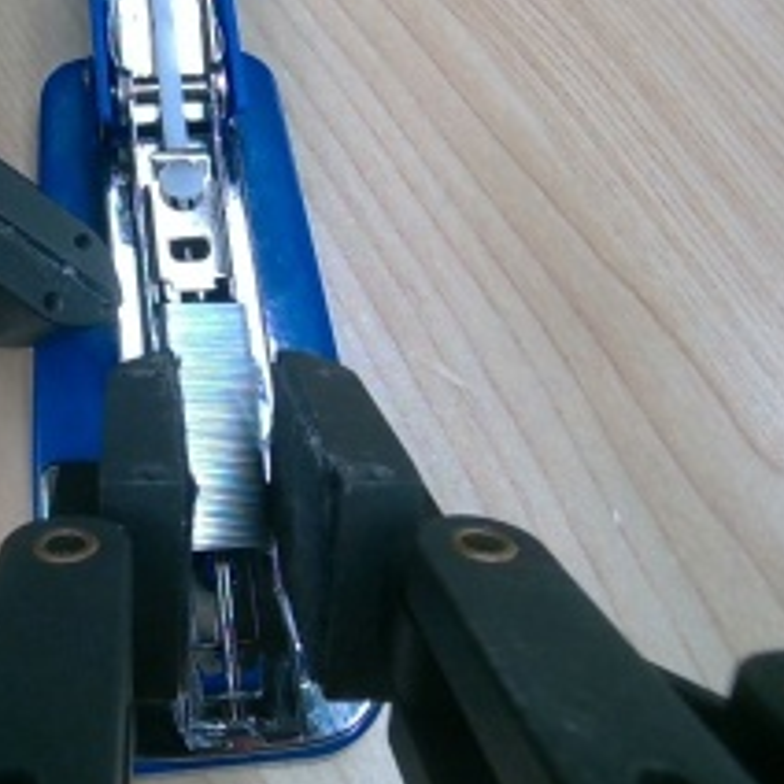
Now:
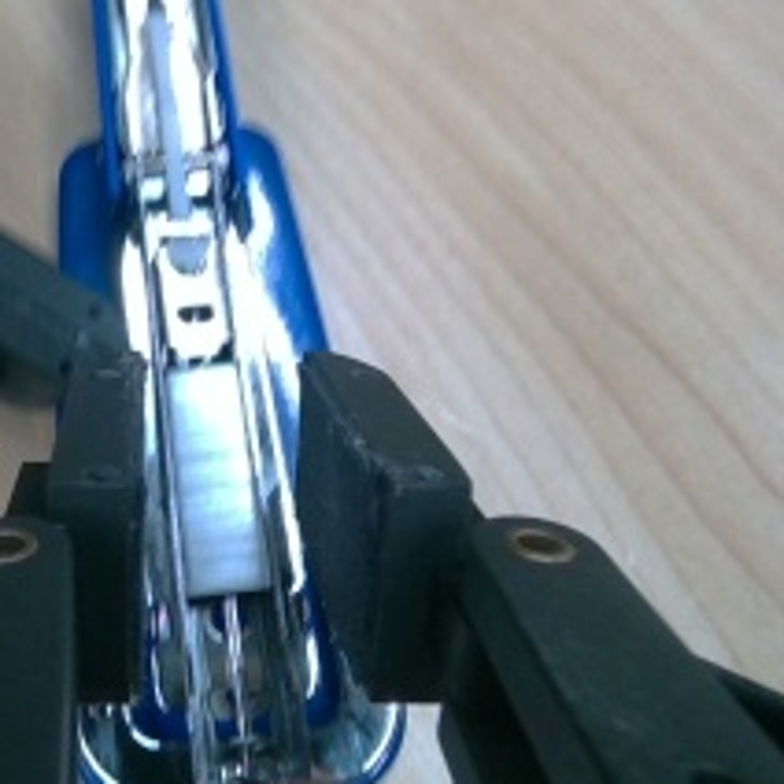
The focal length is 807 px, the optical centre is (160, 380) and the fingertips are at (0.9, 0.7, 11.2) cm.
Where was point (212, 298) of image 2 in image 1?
[206, 232]
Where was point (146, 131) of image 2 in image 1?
[139, 49]
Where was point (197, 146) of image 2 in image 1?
[194, 68]
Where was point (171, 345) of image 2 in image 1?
[163, 277]
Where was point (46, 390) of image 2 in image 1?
[27, 325]
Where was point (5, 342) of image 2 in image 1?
out of view
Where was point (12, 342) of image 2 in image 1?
out of view
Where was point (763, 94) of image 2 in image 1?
[766, 48]
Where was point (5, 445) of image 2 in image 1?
out of view
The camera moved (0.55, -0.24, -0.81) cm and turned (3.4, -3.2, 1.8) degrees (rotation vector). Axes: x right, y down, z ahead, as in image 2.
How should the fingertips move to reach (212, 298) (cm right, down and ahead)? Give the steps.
In image 1: (206, 232)
Lens distortion: small
Without the rotation = (206, 232) rotated by (-3.4, 3.2, -1.8) degrees = (247, 278)
Shift in x = 247 - 212 = 35 px
Pixels from centre = 247 - 160 = 87 px
Depth = (focal length × move right - pixels from centre × move ahead) / shift = (807 × 0.55 - 87 × (-0.81)) / 35 = (443.85 - (-70.47)) / 35 = 514.32 / 35 = 14.7 cm
Right of the camera = (x - centre x) × depth / focal length = (212 - 160) × 14.7 / 807 = 0.9 cm
Down from the camera = (y - centre y) × depth / focal length = (298 - 380) × 14.7 / 807 = -1.5 cm
Offset = (right, down, depth) - fingertips = (0.9, -1.5, 14.7) - (0.9, 0.7, 11.2) = (0.0, -2.2, 3.5) cm
Between the fingers? no
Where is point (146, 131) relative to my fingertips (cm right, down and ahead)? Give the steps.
In image 1: (139, 49)
Lens distortion: small
Without the rotation = (139, 49) rotated by (-3.4, 3.2, -1.8) degrees = (175, 104)
Shift in x = 175 - 146 = 29 px
Pixels from centre = 175 - 160 = 15 px
Depth = (focal length × move right - pixels from centre × move ahead) / shift = (807 × 0.55 - 15 × (-0.81)) / 29 = (443.85 - (-12.15)) / 29 = 456 / 29 = 15.7 cm
Right of the camera = (x - centre x) × depth / focal length = (146 - 160) × 15.7 / 807 = -0.3 cm
Down from the camera = (y - centre y) × depth / focal length = (131 - 380) × 15.7 / 807 = -4.8 cm
Offset = (right, down, depth) - fingertips = (-0.3, -4.8, 15.7) - (0.9, 0.7, 11.2) = (-1.2, -5.5, 4.5) cm
Between the fingers? no
